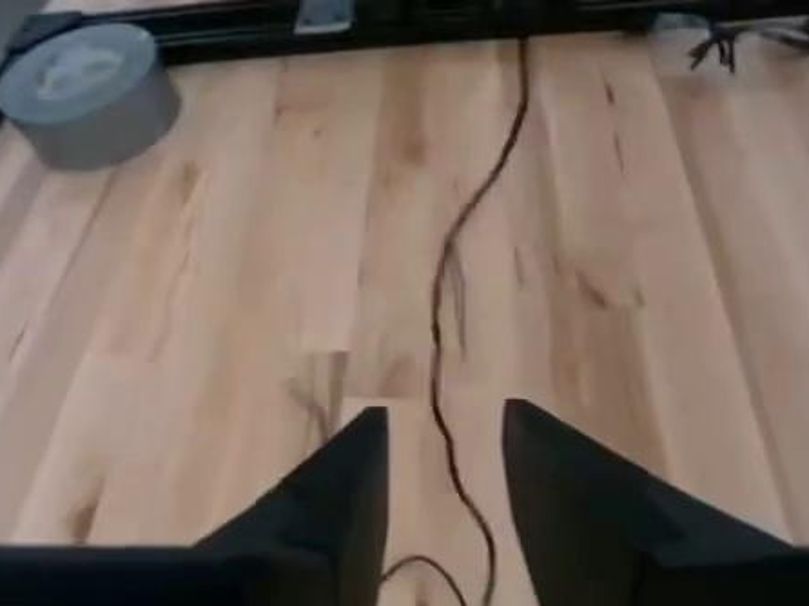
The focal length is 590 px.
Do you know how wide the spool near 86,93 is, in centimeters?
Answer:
12.2 centimeters
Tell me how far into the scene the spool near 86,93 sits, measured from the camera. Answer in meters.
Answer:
0.466 meters
